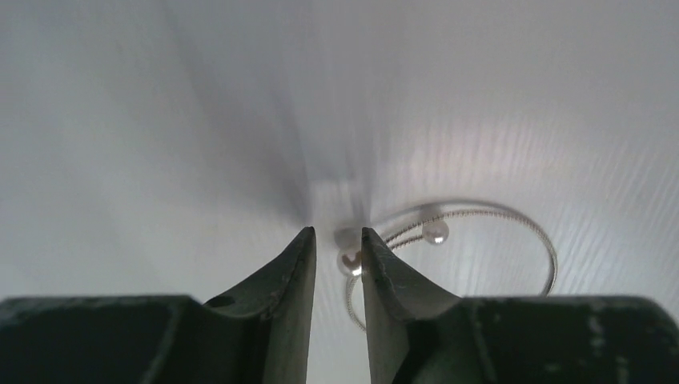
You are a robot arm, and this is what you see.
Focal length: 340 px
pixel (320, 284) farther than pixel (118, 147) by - 46mm
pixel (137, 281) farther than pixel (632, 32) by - 69mm
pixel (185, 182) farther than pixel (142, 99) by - 20mm
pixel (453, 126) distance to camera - 128mm
